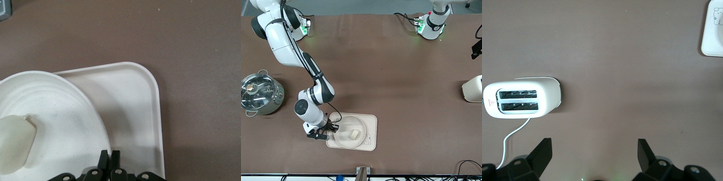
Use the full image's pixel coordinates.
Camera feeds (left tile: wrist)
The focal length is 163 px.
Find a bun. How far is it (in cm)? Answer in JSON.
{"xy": [11, 143], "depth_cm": 16.0}
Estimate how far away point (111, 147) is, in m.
0.172
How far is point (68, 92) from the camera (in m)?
0.173
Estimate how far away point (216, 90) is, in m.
0.151
